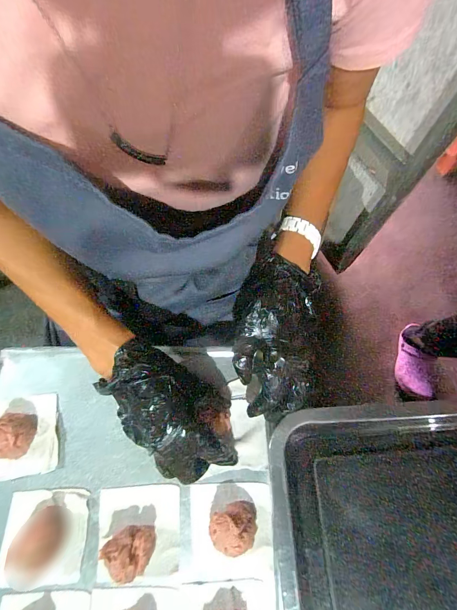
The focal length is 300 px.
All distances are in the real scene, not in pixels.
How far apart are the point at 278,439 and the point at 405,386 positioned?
86.3cm

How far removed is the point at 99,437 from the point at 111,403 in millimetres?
37

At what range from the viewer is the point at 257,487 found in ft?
1.026

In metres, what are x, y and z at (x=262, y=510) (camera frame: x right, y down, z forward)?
(0.035, 0.209, 0.305)

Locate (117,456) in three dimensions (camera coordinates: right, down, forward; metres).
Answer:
(-0.120, 0.164, 0.325)

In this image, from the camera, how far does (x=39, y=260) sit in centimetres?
26.8

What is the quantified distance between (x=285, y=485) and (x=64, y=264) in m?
0.286

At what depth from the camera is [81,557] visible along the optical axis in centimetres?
29.1

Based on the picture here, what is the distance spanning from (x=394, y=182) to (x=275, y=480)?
29.12 inches

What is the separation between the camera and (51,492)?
1.011 ft

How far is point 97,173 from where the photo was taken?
0.613ft

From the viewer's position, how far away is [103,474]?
0.319 meters

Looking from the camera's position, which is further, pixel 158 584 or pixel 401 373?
pixel 401 373

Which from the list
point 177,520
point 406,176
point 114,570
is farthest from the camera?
point 406,176

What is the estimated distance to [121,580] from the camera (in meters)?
0.265

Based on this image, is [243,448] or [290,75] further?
[243,448]

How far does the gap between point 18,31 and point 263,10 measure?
0.362 feet

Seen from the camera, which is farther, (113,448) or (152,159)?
(113,448)

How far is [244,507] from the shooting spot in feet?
0.961

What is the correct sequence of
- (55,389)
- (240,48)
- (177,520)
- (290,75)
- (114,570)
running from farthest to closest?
(55,389) → (177,520) → (114,570) → (290,75) → (240,48)

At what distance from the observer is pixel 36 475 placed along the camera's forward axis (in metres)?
0.313

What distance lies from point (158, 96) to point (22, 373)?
334 millimetres

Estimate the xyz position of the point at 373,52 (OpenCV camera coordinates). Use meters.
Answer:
(0.104, -0.181, 0.215)
